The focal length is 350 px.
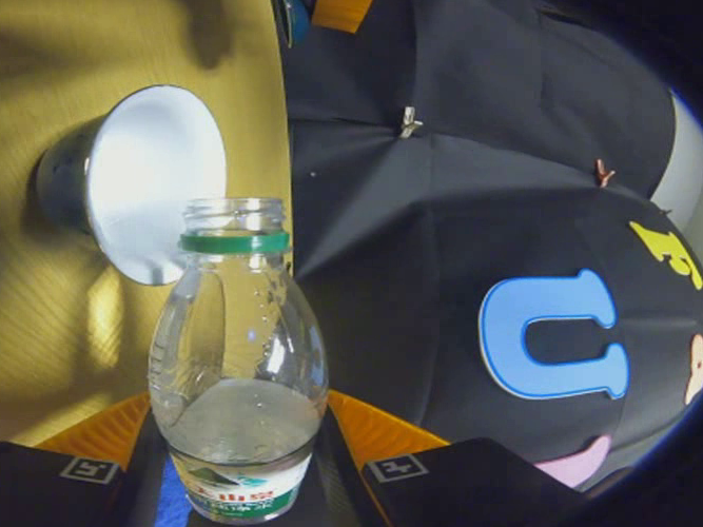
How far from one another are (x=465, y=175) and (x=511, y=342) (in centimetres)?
32.7

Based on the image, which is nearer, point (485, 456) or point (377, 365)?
point (485, 456)

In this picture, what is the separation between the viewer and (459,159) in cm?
58.6

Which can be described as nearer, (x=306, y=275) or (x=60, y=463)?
(x=60, y=463)

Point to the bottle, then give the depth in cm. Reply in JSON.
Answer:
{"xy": [237, 364], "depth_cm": 9.3}

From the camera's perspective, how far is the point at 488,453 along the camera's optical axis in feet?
0.276

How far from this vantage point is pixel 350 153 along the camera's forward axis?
0.636m

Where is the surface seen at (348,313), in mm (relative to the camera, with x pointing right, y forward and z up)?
(-3, 558, -94)

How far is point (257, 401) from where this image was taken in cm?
9.6

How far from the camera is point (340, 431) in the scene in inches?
4.27

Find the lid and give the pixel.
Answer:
[288,14]

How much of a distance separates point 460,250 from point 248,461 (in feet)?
1.675

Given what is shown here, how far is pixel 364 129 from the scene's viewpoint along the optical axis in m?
0.644

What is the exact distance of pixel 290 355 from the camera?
0.101 m

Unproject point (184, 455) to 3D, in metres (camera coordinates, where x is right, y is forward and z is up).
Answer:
(-0.053, 0.091, -0.080)

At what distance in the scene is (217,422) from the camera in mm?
92

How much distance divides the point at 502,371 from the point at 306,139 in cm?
62.1

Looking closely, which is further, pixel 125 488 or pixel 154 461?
pixel 154 461

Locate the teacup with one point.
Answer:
[153, 181]

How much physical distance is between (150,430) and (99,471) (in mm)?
37
